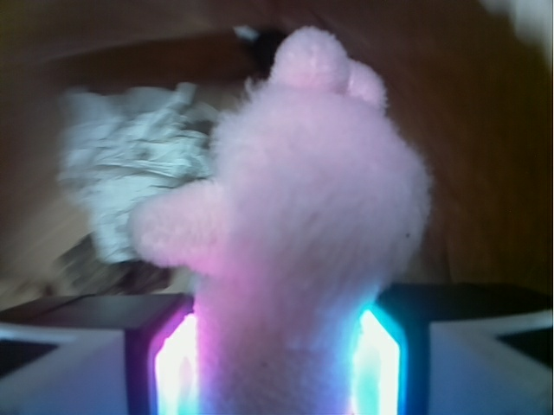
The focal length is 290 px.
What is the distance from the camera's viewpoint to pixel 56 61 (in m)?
0.09

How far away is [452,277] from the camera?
4.99 inches

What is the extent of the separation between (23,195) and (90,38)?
73 mm

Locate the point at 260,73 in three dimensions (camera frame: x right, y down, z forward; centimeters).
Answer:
(-0.1, -6.1, 12.6)

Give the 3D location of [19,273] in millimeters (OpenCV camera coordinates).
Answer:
(-105, 27, 115)

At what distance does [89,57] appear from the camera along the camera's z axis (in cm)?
9.8

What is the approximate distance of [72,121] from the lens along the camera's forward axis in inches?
4.45

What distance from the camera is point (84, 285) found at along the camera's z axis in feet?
0.38

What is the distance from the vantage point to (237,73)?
0.409 feet

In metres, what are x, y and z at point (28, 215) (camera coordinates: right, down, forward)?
(-0.102, 0.002, 0.116)

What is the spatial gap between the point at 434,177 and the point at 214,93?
0.343ft

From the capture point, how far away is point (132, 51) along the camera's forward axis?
0.338 ft

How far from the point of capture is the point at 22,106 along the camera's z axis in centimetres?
10.0

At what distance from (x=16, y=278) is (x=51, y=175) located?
4.7 cm

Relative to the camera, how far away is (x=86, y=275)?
116 mm

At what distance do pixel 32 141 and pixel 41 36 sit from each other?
0.05 m
